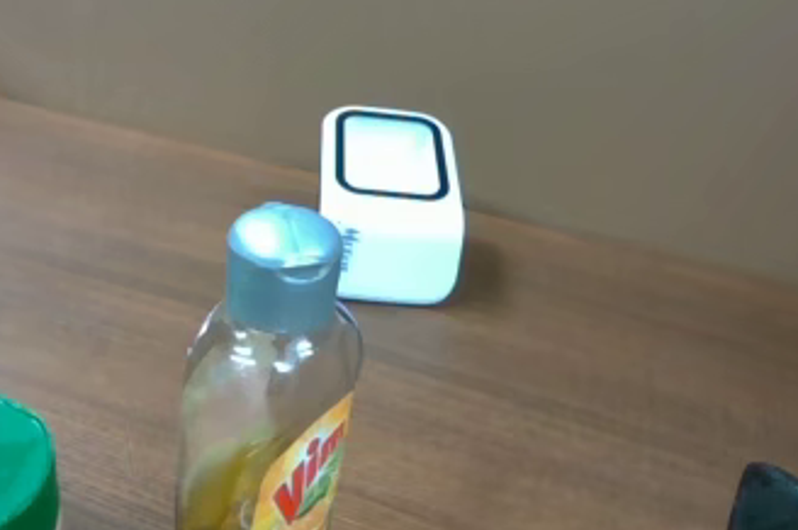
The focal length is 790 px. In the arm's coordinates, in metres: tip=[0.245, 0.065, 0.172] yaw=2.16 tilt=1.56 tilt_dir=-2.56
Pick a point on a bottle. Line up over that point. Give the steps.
Bottle: pixel (273, 358)
Where the gripper would land: below the picture
Error right in the picture ≈ -0.014 m
Error up in the picture ≈ 0.102 m
Picture right, in the arm's axes = (cos(yaw), sin(yaw)) = (cos(2.16), sin(2.16)) = (-0.556, 0.831)
Picture up, in the arm's axes = (-sin(yaw), cos(yaw)) = (-0.831, -0.556)
Move = error right · picture right + error up · picture up = -0.014 · (-0.556, 0.831) + 0.102 · (-0.831, -0.556) = (-0.077, -0.068) m
New position = tip + move = (0.245, 0.065) + (-0.077, -0.068) = (0.168, -0.003) m
Length of the move = √((-0.077)² + (-0.068)²) = 0.103 m
Lined up already (within 0.02 m)? 0.103 ≥ 0.02, so no
